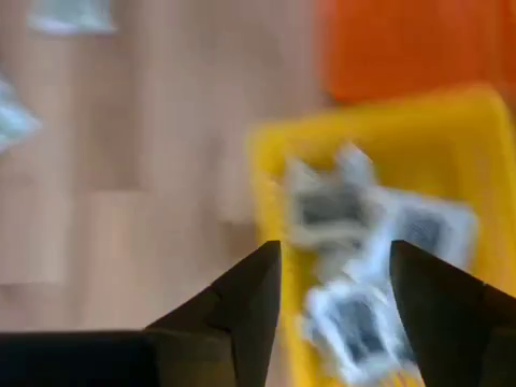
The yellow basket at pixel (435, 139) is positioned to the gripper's right.
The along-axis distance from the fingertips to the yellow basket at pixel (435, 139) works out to 7.7 cm.
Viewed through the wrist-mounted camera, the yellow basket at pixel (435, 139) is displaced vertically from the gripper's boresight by 2.0 cm up.
